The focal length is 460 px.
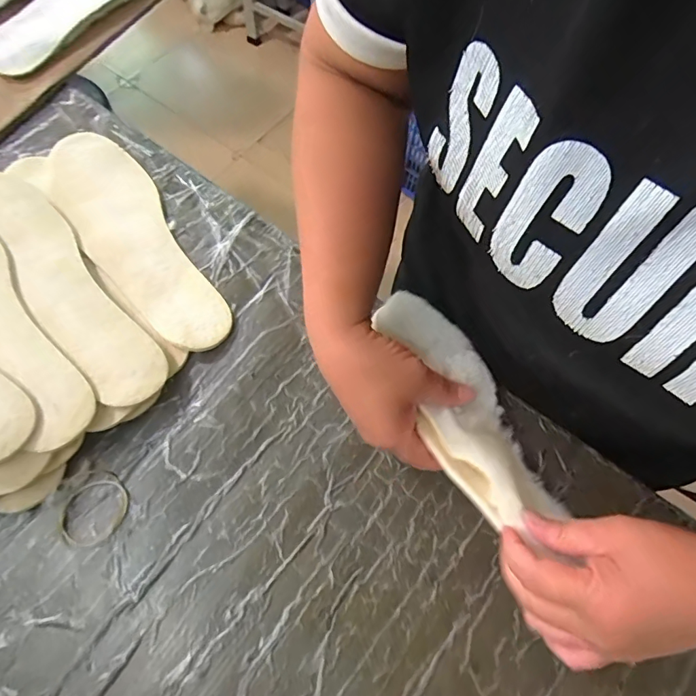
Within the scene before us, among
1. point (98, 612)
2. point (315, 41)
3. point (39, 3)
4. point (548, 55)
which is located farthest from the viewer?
point (39, 3)

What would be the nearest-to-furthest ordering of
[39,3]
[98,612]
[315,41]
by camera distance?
1. [315,41]
2. [98,612]
3. [39,3]

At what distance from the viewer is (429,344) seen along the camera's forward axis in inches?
15.06

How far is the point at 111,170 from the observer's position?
0.465 m

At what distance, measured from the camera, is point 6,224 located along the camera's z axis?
1.335ft

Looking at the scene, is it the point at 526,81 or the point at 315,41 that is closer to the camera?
the point at 526,81

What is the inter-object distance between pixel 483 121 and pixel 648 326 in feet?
0.389

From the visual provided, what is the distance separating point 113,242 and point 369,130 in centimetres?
27.3

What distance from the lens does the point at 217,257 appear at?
0.449m

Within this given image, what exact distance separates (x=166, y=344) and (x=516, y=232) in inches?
11.93

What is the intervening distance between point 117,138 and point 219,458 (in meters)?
0.351

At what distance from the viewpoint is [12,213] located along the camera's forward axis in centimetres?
41.6

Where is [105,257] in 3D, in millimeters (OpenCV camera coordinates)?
(-224, -84, 428)

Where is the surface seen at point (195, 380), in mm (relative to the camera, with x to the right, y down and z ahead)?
(-134, 28, 408)

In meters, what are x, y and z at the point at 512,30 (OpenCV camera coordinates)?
(0.068, -0.131, 0.191)

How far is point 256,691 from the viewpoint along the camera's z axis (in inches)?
12.99

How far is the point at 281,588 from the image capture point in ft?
1.164

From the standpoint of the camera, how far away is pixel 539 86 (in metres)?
0.186

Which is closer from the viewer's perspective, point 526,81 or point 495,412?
point 526,81

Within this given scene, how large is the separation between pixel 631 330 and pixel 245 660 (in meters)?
0.335

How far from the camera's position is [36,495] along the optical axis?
1.156ft

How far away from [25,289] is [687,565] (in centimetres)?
50.1
